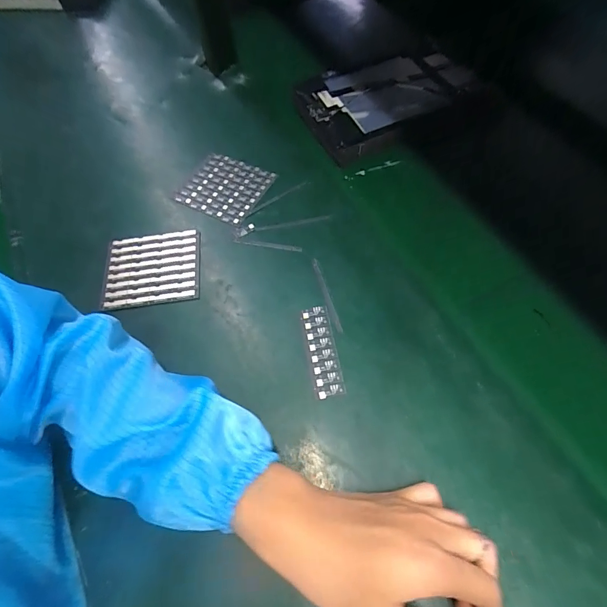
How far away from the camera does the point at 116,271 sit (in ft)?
1.444

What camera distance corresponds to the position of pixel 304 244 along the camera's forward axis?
0.443 m

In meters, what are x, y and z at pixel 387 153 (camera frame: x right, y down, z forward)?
(0.108, -0.194, 0.493)

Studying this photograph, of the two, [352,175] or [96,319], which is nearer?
[96,319]

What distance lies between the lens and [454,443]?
1.096ft

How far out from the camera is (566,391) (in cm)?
35.3

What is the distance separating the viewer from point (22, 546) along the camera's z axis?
0.277 metres

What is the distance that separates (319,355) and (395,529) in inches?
6.53

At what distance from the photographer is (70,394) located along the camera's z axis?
0.281 metres

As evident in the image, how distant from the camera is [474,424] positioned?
1.119 ft

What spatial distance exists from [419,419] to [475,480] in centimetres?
6.3

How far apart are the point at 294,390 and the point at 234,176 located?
0.960 feet

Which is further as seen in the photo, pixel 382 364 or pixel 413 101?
pixel 413 101

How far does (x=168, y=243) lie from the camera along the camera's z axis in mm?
450

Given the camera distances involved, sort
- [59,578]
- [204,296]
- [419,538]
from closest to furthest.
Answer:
[419,538] < [59,578] < [204,296]

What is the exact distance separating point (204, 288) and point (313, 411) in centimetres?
18.2

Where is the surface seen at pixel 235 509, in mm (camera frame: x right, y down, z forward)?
(-44, 135, 250)

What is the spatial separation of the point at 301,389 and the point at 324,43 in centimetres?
82.1

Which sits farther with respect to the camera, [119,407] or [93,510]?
[93,510]

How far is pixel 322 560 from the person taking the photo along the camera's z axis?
0.775 feet

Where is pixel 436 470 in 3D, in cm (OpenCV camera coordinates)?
(11.3, 14.2, 32.4)

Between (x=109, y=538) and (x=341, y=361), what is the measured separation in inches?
9.81

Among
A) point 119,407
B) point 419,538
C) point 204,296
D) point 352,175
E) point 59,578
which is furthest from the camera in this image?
point 352,175
